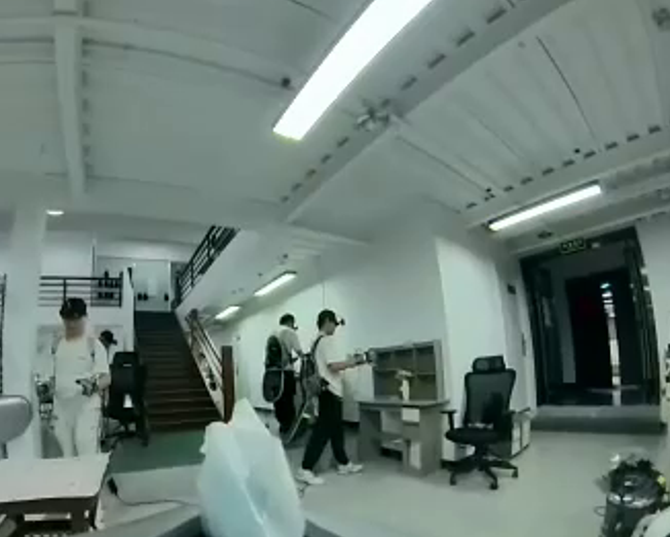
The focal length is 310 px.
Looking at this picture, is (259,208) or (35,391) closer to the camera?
(35,391)

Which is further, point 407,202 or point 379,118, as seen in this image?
point 407,202

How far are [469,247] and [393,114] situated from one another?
2.28 m

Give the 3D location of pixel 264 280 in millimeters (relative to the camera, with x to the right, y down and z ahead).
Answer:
(-1119, 175, 4904)

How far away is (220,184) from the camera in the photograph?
2.85 metres

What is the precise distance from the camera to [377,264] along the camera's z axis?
387.9 centimetres

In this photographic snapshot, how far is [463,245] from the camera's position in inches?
148.19

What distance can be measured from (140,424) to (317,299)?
297.5 cm

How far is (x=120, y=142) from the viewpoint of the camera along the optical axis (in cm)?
203.0

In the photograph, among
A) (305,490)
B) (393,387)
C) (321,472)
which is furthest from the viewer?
(393,387)

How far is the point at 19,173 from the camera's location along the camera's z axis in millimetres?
1831

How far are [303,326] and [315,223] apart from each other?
5.795 ft

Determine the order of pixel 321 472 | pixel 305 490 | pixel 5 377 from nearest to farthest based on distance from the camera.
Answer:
pixel 5 377, pixel 305 490, pixel 321 472

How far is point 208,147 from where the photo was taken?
235.4 cm

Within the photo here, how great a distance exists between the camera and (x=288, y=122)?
177.7cm

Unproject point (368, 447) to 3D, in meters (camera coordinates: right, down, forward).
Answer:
(0.474, 2.008, 3.214)

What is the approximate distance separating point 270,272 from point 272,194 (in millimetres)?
1950

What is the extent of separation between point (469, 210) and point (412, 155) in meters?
1.40

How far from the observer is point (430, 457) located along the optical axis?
8.814ft

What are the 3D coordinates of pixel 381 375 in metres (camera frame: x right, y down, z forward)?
(0.567, 1.201, 3.479)

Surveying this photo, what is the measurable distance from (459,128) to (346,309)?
245.1 centimetres

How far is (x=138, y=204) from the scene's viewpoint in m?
2.44
